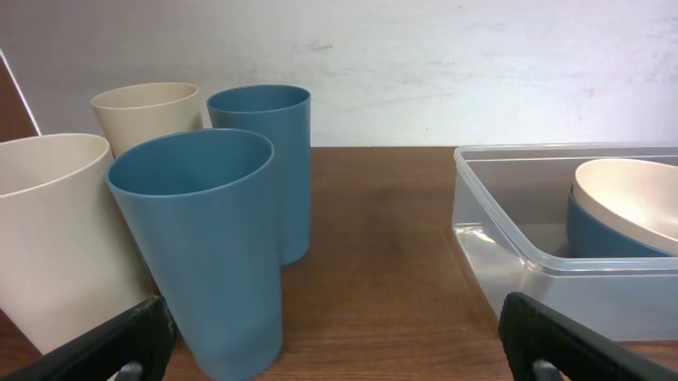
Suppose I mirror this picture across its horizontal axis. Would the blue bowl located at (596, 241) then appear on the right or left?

right

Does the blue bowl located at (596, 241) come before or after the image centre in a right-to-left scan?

before

